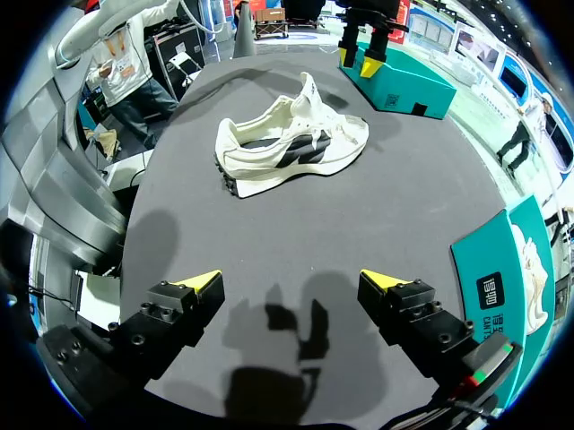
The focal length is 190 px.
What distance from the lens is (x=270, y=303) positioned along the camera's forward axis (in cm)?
22.9

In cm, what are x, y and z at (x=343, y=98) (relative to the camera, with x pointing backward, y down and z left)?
(-47.4, -31.0, -15.0)

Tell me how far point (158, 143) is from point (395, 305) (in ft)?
1.855

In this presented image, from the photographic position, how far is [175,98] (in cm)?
148.9

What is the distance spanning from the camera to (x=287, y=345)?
19.9 centimetres

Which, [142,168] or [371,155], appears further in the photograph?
[142,168]

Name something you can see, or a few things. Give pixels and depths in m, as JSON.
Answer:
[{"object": "shoe", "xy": [291, 144], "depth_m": 0.262}]

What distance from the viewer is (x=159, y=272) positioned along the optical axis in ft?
0.796

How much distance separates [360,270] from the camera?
0.248m

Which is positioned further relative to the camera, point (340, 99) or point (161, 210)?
point (340, 99)

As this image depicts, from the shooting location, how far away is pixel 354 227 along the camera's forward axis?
0.282m

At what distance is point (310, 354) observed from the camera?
0.191 m

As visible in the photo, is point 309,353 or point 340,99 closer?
point 309,353

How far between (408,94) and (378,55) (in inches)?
12.09

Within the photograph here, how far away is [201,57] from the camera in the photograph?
1.689 metres

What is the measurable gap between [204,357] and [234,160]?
0.953 ft

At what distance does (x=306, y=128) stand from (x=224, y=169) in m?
0.135

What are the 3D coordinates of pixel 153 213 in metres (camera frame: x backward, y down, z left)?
(-0.297, 0.015, 0.265)
